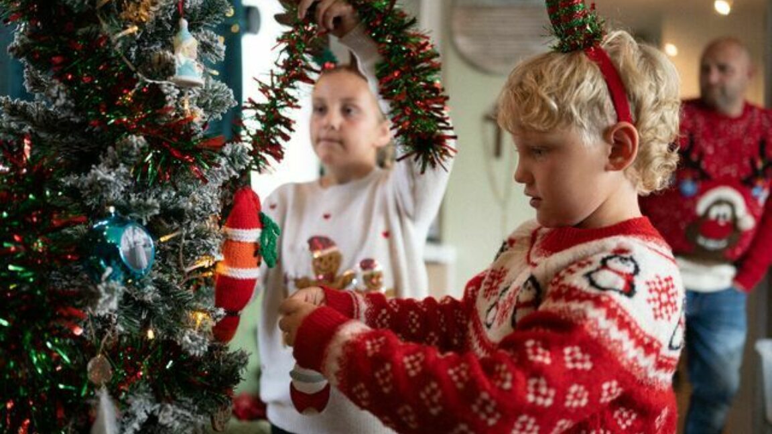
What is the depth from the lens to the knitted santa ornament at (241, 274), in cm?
105.2
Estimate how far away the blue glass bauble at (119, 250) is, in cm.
86.9
